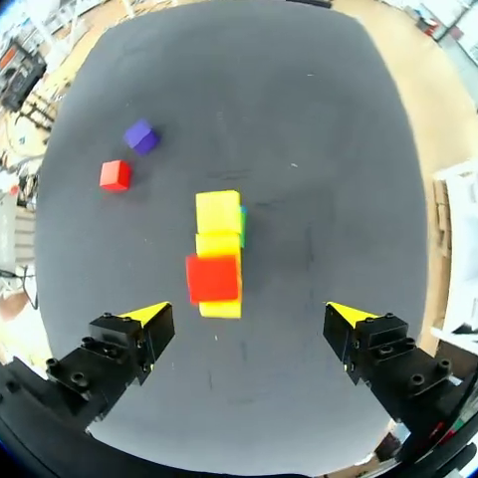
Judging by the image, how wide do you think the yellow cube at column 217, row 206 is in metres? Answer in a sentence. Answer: I'd say 0.032m.
